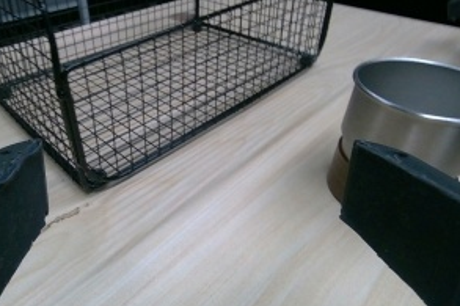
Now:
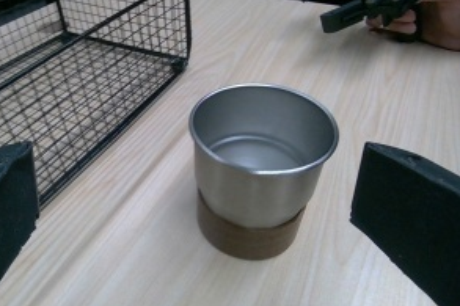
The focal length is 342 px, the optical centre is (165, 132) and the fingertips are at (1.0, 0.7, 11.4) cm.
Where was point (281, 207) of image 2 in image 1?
[437, 166]
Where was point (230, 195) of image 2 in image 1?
[386, 143]
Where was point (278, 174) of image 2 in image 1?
[445, 124]
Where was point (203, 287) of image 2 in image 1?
[337, 234]
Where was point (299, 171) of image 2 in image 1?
out of view
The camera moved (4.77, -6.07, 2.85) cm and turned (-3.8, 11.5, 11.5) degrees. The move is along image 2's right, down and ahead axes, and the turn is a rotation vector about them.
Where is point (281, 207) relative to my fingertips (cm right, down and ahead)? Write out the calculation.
Same point in image 1: (437, 166)
Lens distortion: small
With the camera's turn undone = (437, 166) rotated by (3.8, -11.5, -11.5) degrees = (339, 99)
Parallax in y = 99 - 207 = -108 px
Pixels from centre = 99 - 132 = -33 px
Depth = (focal length · move down - pixels from centre · move ahead) / parallax = (342 · (-6.07) - (-33) · 2.85) / (-108) = (-2075.94 - (-94.05)) / (-108) = -1981.89 / (-108) = 18.4 cm
Right of the camera = (x - centre x) · depth / focal length = (281 - 165) · 18.4 / 342 = 6.2 cm
Down from the camera = (y - centre y) · depth / focal length = (207 - 132) · 18.4 / 342 = 4.0 cm
Offset = (right, down, depth) - fingertips = (6.2, 4.0, 18.4) - (1.0, 0.7, 11.4) = (5.2, 3.3, 7.0) cm
Between the fingers? no
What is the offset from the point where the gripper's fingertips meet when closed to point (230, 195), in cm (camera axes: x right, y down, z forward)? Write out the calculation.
Same point in image 1: (386, 143)
Lens distortion: small
With the camera's turn undone = (386, 143) rotated by (3.8, -11.5, -11.5) degrees = (296, 87)
Parallax in y = 87 - 195 = -108 px
Pixels from centre = 87 - 132 = -45 px
Depth = (focal length · move down - pixels from centre · move ahead) / parallax = (342 · (-6.07) - (-45) · 2.85) / (-108) = (-2075.94 - (-128.25)) / (-108) = -1947.69 / (-108) = 18.0 cm
Right of the camera = (x - centre x) · depth / focal length = (230 - 165) · 18.0 / 342 = 3.4 cm
Down from the camera = (y - centre y) · depth / focal length = (195 - 132) · 18.0 / 342 = 3.3 cm
Offset = (right, down, depth) - fingertips = (3.4, 3.3, 18.0) - (1.0, 0.7, 11.4) = (2.4, 2.6, 6.6) cm
Between the fingers? no
